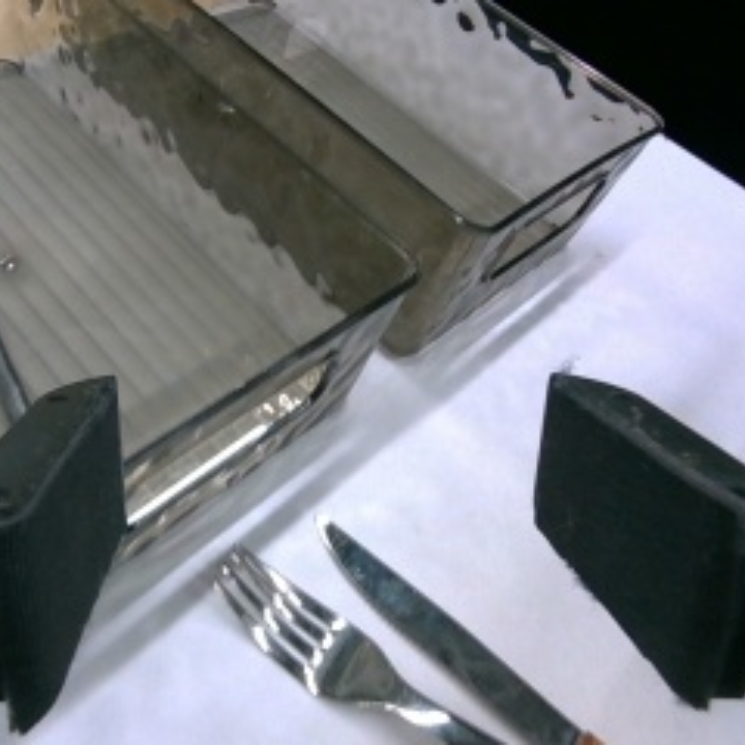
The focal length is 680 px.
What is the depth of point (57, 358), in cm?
25.4
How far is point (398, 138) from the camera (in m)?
0.39
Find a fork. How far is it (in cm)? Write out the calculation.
Pixel: (305, 634)
Edges: (326, 697), (370, 641)
Apparent size = √((370 − 326)² + (697 − 641)²) = 71 px
Actual size ≈ 2.2 cm
Distance = focal length × actual size / apparent size = 680 × 2.2 / 71 = 21.1 cm
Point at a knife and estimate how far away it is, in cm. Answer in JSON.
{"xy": [405, 606], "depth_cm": 22.5}
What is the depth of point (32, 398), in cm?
24.2
